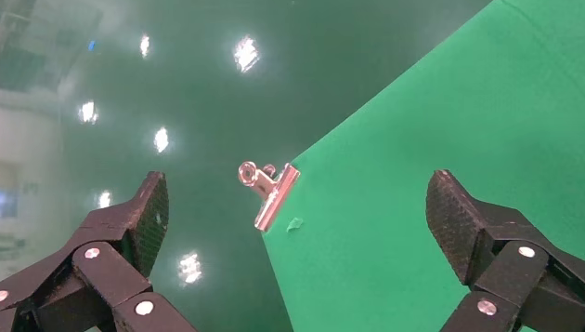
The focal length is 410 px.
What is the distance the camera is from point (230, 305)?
1.506 ft

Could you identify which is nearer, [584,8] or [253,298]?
[584,8]

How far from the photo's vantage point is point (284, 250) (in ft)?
1.358

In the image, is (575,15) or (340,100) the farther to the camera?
(340,100)

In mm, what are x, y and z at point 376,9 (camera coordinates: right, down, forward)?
(76, -141, 367)

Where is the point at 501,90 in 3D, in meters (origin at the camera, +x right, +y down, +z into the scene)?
(0.150, -0.054, 0.295)

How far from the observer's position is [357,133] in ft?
1.214

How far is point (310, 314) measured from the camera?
38.7cm

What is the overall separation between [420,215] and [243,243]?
8.17 inches

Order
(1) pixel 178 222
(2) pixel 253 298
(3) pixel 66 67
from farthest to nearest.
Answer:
1. (3) pixel 66 67
2. (1) pixel 178 222
3. (2) pixel 253 298

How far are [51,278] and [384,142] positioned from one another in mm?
294

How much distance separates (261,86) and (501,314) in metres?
0.399

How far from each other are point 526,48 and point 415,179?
0.121m

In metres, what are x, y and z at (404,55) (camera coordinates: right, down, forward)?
(0.095, -0.094, 0.347)

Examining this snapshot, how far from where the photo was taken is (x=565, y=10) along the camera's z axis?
274 millimetres

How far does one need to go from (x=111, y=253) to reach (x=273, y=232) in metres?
0.328

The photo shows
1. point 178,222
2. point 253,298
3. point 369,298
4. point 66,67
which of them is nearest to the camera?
point 369,298

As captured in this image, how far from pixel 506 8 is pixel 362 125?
0.456 ft

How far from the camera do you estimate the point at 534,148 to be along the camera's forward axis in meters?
0.279

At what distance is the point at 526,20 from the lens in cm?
28.9

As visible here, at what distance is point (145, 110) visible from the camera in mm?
625

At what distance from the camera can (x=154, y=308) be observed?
0.084 metres

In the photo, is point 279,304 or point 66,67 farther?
point 66,67
